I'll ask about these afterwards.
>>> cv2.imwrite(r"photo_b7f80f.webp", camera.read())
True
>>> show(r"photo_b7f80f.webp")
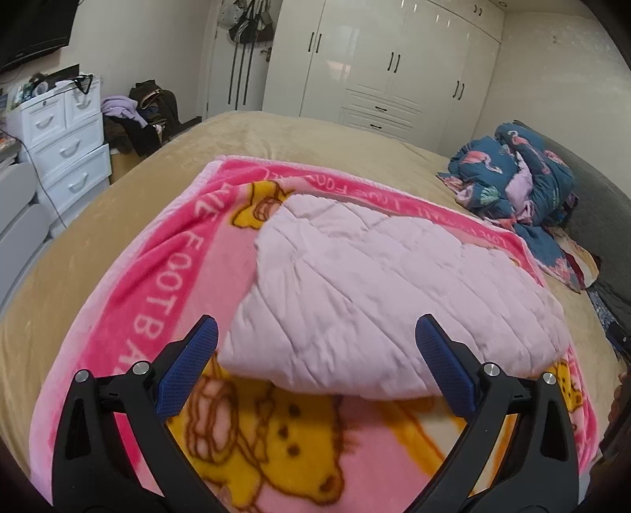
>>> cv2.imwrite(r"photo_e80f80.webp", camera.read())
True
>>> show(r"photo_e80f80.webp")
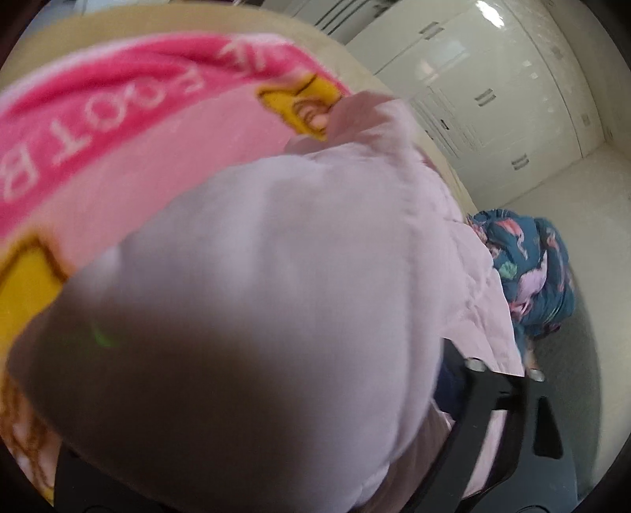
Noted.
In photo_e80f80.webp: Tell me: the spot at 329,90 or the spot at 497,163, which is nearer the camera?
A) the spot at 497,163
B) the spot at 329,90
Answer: B
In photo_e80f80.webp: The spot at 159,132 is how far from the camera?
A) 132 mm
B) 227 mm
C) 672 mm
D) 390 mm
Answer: A
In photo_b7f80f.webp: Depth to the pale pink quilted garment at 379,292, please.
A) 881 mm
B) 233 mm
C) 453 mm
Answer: B
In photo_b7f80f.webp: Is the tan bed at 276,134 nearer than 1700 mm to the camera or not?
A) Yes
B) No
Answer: A
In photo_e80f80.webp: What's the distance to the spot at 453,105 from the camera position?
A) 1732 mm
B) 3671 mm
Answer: A
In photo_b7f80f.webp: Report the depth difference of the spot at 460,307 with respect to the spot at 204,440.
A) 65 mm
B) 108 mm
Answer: A
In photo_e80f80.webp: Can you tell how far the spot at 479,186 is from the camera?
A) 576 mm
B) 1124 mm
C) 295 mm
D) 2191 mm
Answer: D
